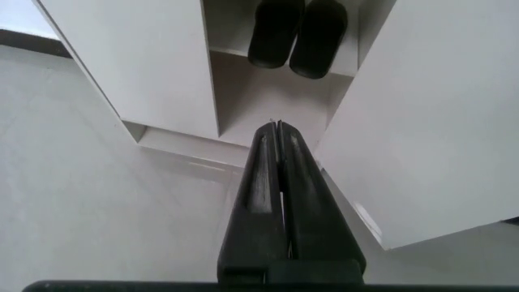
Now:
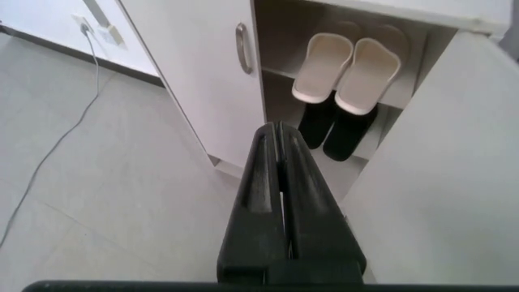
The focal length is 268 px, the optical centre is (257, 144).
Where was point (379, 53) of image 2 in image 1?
out of view
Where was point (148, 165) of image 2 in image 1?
[35, 155]
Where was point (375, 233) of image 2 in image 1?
[374, 169]
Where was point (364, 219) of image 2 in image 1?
[354, 158]
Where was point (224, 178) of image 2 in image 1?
[151, 157]
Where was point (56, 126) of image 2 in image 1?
out of view
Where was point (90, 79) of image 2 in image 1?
out of view
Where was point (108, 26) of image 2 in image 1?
out of view
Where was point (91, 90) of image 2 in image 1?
out of view
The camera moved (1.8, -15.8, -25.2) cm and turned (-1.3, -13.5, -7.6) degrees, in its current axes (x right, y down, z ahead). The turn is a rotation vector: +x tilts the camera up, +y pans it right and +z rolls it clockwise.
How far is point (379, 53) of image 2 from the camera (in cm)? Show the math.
In image 1: out of view, so can't triangulate
Depth ≈ 53.0 cm
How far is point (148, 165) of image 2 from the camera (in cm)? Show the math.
In image 1: (35, 155)
Lens distortion: small
Corrected for the turn = (35, 155) rotated by (1.3, 13.5, 7.6) degrees = (126, 126)
Disparity in y = 126 − 165 = -39 px
Pixels from centre = 126 − 144 = -18 px
Depth = (focal length × move down − pixels from centre × move ahead) / disparity = (268 × (-15.8) − (-18) × (-25.2)) / (-39) = (-4234.4 − 453.6) / (-39) = -4688 / (-39) = 120.2 cm
